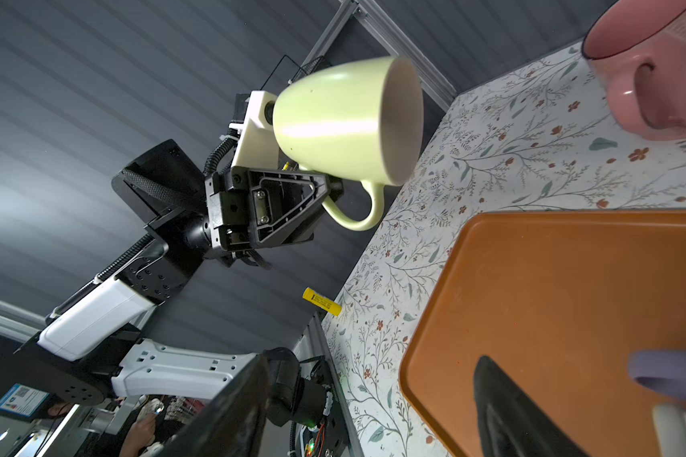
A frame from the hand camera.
Which side of the image is free of the pink mug located at (667, 47), left or right?
A: right
B: left
B: left
Suppose a fan blew on the pink mug located at (667, 47) from the side that faces away from the centre of the picture. Which way would it get pushed, left or right?
A: right
B: left
B: left
